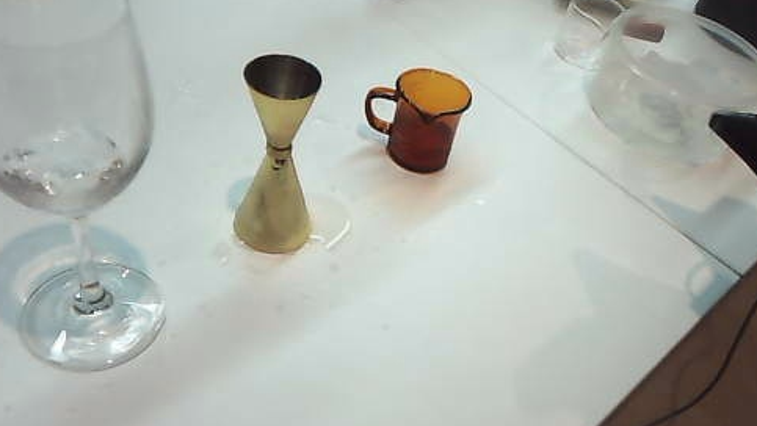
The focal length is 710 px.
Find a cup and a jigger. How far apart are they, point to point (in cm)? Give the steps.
Cup: at (431, 99), depth ≈ 54.1 cm
Jigger: at (270, 218), depth ≈ 45.7 cm
Gap across the image ≈ 13.7 cm
Depth gap = 54.1 - 45.7 = 8.4 cm
Total distance = √(gap across the image² + depth gap²) = √(13.7² + 8.4²) = 16.1 cm
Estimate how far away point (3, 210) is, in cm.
44.3
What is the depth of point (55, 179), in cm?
29.5
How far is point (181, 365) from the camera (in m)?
0.398
